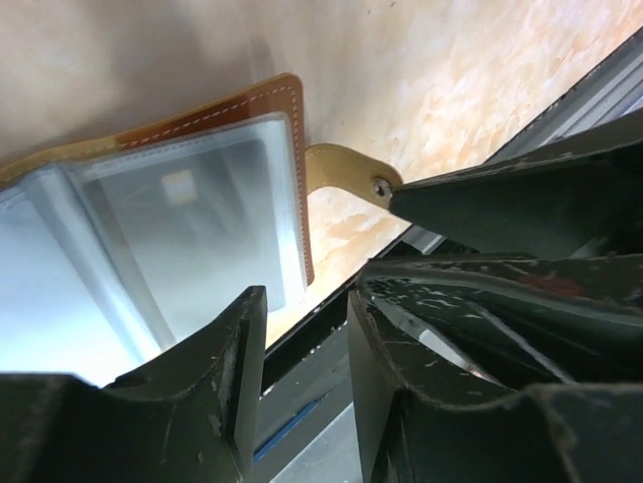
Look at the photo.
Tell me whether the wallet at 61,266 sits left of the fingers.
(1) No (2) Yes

(2)

